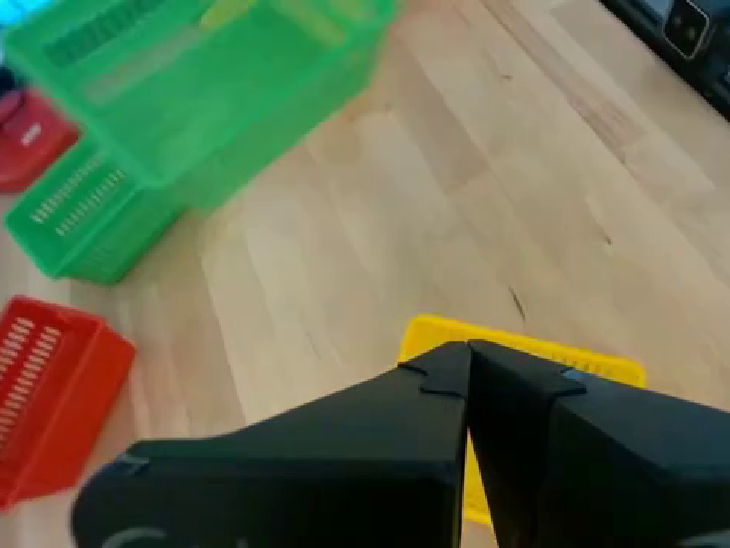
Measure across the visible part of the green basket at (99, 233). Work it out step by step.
True size: about 13.1 cm
Opposite edges: (44, 175), (135, 259)
Size in pixels = sqrt((135 - 44)^2 + (259 - 175)^2) = 124 px
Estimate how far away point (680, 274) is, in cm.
37.1
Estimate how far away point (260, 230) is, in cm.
48.0
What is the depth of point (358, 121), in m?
0.51
